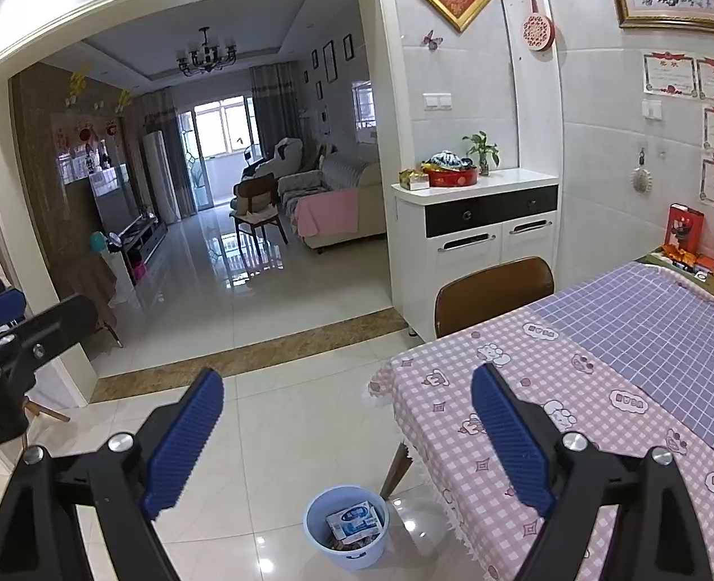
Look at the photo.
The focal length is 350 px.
which of the surface at x=200, y=186 and the surface at x=514, y=155 does the camera see from farther away -> surface at x=200, y=186
What distance separates the surface at x=326, y=381 from the camera, in feet? Leave out the unit. -> 5.7
What's the length of the vector from the surface at x=514, y=155 to the surface at x=292, y=266, in feet? Leave out the unit. -> 7.0
Range to the surface at x=406, y=318, in feet? Leave out the unit. -> 6.7
Checking: how far is the surface at x=252, y=396 from my camera right now, in feet? Leave out the unit. -> 5.5
